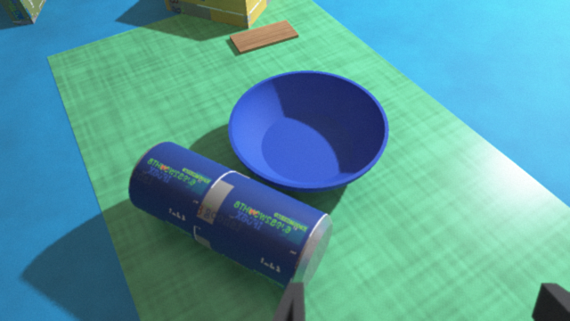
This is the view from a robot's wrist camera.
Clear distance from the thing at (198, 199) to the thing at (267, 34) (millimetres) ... 157 mm
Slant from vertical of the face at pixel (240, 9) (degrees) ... 0°
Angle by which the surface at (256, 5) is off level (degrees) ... 90°
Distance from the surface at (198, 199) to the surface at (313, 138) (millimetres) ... 126 mm
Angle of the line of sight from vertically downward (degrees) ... 38°
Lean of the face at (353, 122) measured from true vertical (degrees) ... 50°
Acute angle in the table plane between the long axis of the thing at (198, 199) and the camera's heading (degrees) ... 59°
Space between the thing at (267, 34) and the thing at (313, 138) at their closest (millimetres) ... 87 mm
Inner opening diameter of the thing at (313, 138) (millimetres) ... 119 mm
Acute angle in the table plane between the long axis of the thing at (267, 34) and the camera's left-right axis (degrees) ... 25°
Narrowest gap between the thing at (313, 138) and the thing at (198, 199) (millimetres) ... 6 mm
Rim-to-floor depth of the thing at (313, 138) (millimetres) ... 28 mm
